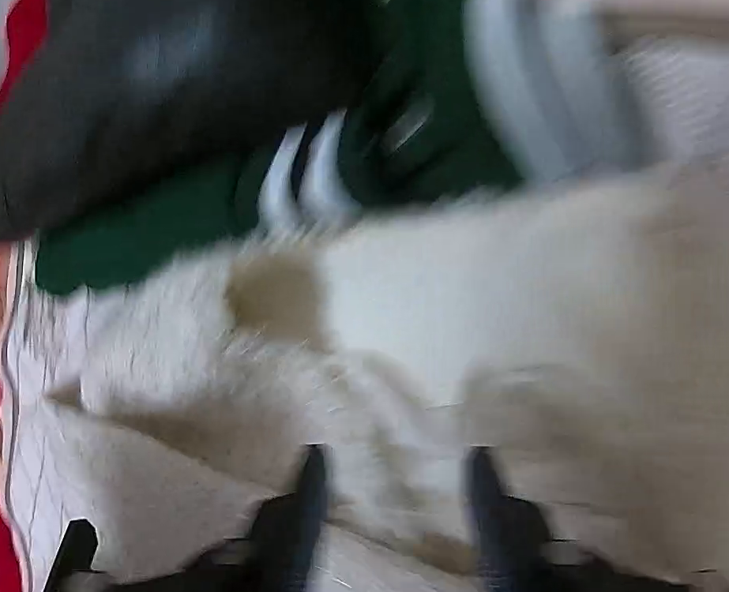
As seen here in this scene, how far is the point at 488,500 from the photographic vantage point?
91mm

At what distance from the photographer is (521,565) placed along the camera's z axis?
2.75 inches

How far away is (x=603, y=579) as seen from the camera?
0.063m

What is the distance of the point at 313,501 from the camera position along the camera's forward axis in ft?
0.315
